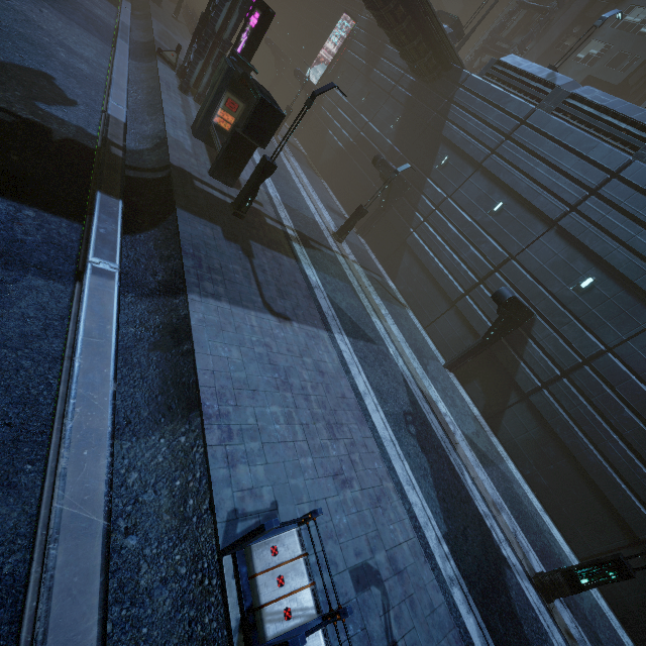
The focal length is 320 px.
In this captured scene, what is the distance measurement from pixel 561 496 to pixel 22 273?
1951 cm

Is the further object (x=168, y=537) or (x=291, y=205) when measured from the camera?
(x=291, y=205)

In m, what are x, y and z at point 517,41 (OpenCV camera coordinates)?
(19.78, -28.61, 32.88)

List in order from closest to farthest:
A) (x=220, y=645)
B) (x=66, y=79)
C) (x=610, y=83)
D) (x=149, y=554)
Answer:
(x=220, y=645) → (x=149, y=554) → (x=66, y=79) → (x=610, y=83)

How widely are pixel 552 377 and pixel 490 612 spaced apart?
1022 cm

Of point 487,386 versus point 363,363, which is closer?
point 363,363

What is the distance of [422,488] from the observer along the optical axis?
916 cm

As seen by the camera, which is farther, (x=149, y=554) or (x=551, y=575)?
(x=551, y=575)

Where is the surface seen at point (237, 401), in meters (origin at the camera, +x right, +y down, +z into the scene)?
(-1.82, 1.67, 6.90)

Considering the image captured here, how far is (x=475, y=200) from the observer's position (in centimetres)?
1900

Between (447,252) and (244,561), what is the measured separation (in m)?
18.6

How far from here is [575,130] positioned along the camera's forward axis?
1585 centimetres

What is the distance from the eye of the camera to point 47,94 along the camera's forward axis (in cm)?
1166

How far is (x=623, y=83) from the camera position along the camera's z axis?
2733 cm

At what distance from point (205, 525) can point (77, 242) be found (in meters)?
7.52

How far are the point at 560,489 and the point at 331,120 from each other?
32746 mm

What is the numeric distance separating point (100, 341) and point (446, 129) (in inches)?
925

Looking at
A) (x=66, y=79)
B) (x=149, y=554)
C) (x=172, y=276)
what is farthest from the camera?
(x=66, y=79)

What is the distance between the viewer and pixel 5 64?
11180mm

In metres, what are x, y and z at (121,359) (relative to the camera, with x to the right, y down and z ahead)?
(-4.30, 0.79, 6.89)

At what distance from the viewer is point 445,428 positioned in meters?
12.6

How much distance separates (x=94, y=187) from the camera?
9.72 meters

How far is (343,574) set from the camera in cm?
591
